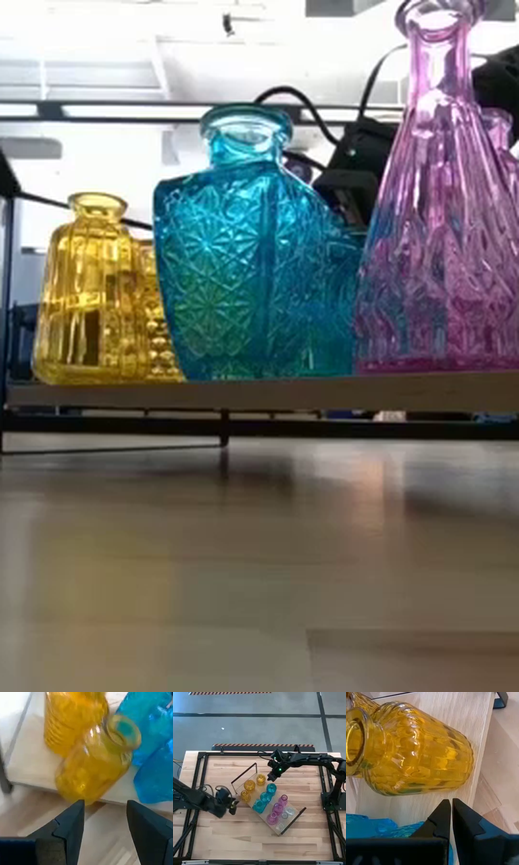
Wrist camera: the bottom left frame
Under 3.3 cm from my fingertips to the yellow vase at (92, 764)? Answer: no
